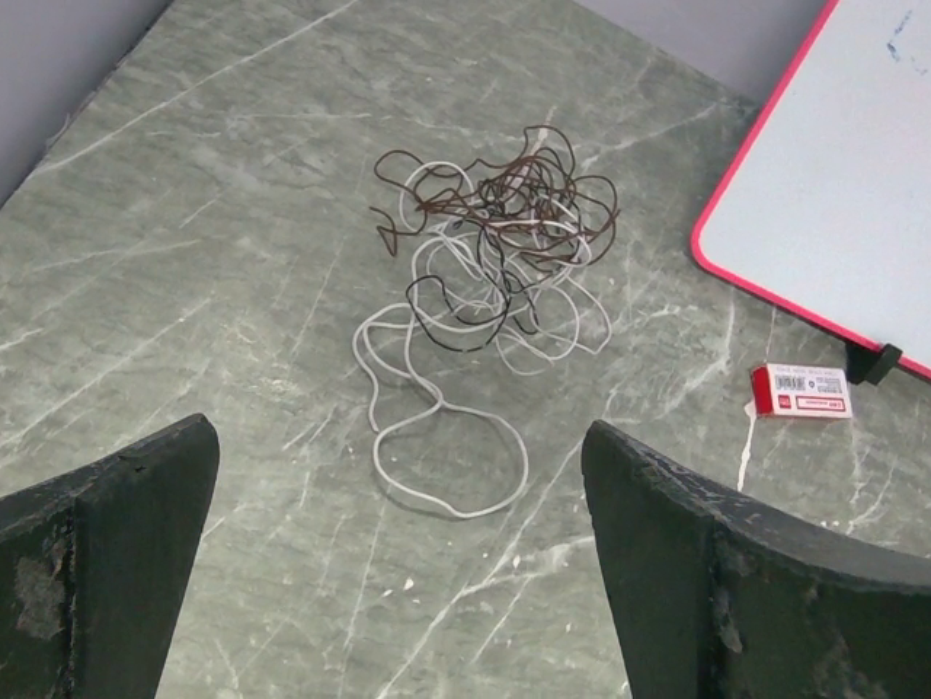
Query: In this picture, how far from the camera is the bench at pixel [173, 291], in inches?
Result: Approx. 14.8 in.
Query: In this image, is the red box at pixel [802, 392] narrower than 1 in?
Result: No.
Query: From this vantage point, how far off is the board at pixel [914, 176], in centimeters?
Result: Approx. 42.9 cm.
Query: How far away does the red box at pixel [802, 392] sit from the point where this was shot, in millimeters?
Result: Approx. 448 mm.
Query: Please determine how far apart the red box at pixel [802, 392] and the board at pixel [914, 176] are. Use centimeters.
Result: Approx. 16.5 cm.
